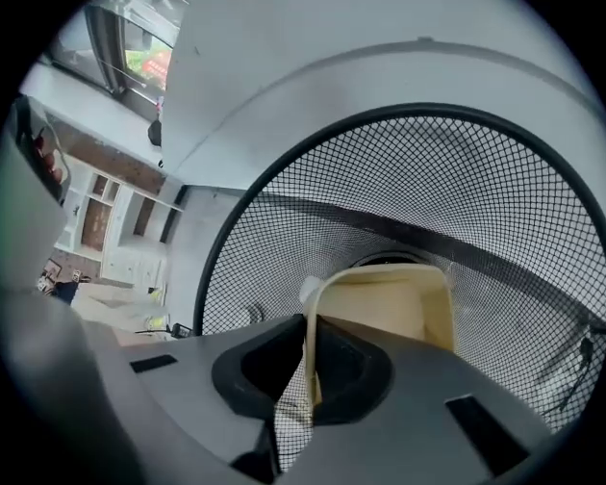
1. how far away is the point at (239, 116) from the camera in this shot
About 12.2 centimeters from the camera.
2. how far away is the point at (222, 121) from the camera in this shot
About 13.8 centimeters from the camera.
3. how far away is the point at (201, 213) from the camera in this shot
About 93.0 centimeters from the camera.
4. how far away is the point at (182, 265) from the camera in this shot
About 91.1 centimeters from the camera.
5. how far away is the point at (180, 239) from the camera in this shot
About 111.6 centimeters from the camera.
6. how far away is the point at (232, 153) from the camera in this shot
About 22.5 centimeters from the camera.
